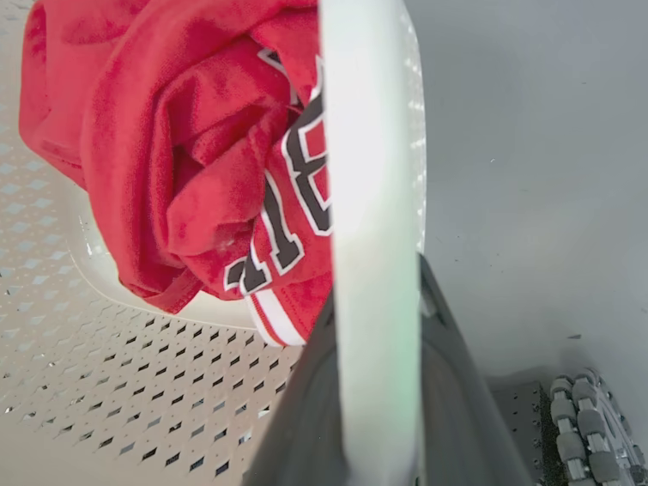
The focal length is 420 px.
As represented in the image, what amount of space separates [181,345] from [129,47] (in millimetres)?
175

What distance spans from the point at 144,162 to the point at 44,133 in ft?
0.231

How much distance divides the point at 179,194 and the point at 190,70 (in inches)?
1.75

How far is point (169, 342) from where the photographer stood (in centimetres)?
27.3

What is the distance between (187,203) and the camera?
0.162 m

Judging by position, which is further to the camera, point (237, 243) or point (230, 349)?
point (230, 349)

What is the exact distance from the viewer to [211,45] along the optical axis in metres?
0.157

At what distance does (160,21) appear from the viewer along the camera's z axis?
15.4 centimetres

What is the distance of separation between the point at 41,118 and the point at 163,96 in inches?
3.68

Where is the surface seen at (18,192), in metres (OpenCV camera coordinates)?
(-0.192, -0.032, 0.288)

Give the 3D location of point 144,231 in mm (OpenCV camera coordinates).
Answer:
(-71, -5, 178)

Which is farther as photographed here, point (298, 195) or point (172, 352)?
point (172, 352)

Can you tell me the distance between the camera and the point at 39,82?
8.33 inches

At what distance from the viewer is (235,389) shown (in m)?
0.246

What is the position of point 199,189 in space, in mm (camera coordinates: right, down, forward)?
(-45, -20, 159)

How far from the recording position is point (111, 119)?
165 millimetres

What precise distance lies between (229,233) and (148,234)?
35 mm

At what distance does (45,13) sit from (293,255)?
15.7cm

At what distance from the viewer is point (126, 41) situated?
0.159m

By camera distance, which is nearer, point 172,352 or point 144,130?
point 144,130

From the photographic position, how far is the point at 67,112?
19.1 cm
